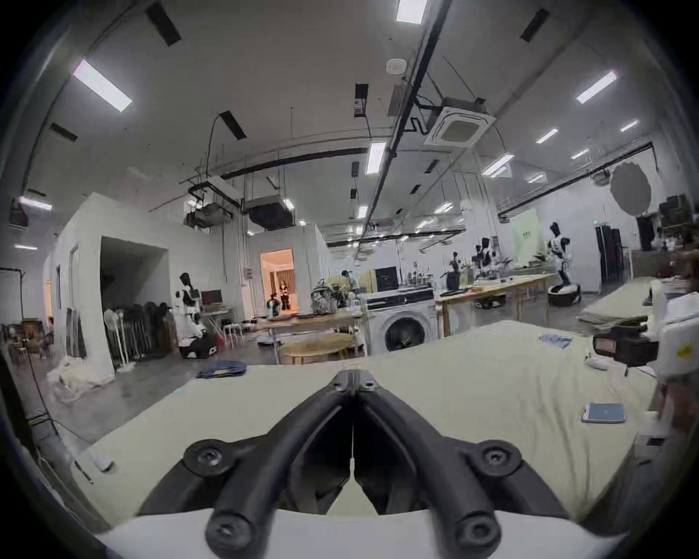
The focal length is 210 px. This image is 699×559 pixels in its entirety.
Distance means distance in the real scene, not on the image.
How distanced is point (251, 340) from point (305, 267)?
2996mm

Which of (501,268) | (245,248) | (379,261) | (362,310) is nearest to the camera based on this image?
(362,310)

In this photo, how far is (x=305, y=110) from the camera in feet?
13.035

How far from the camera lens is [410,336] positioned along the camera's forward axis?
168.2 centimetres

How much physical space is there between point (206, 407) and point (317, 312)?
1337 mm

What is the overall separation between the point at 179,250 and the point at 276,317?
428.2cm

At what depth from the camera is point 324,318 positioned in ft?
5.610

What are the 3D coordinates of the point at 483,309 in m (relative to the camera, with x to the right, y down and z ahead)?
(3.006, 0.653, 4.018)

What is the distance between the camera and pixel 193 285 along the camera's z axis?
4.440m

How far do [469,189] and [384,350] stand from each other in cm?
696.0

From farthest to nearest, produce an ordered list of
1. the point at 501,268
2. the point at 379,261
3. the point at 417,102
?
the point at 379,261
the point at 501,268
the point at 417,102

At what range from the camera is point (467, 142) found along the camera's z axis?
295.9cm

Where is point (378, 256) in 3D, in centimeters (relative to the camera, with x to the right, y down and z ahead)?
(124.7, -100.8, 883.4)

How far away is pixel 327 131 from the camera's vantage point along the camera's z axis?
4.875 meters

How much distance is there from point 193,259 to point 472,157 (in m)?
9.788

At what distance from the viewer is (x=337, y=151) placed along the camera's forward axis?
12.698 feet

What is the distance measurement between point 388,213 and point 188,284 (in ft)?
28.033

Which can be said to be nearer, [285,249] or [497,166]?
[497,166]

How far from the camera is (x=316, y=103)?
12.399 feet

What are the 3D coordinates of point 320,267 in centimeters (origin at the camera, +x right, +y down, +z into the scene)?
(-95.5, -41.2, 679.8)

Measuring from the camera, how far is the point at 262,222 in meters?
5.762

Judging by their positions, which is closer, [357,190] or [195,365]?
[195,365]

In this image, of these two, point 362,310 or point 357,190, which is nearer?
point 362,310
